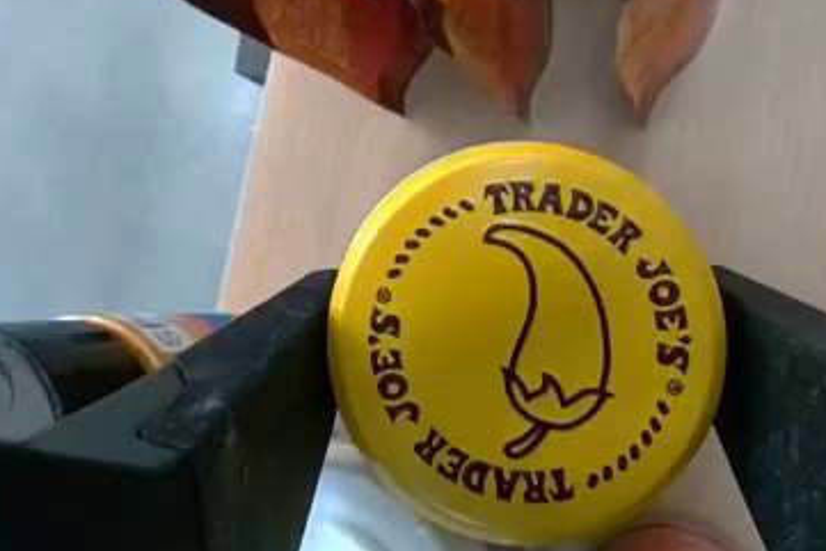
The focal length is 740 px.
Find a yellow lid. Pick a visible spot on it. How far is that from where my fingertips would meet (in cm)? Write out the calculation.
Where the fingertips would meet: at (523, 300), depth: about 11.0 cm
Yellow lid: at (529, 325), depth: about 8.4 cm
Ahead = object depth - fingertip depth = 8.4 - 11.0 = -2.6 cm
Right of the fingertips: about -0.2 cm
Down from the fingertips: about -0.1 cm
Total distance = sqrt(ahead^2 + right^2 + down^2) = sqrt((-2.6)^2 + (-0.2)^2 + (-0.1)^2) = 2.6 cm
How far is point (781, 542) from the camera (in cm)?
8.2
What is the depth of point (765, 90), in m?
0.19
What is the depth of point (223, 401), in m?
0.07
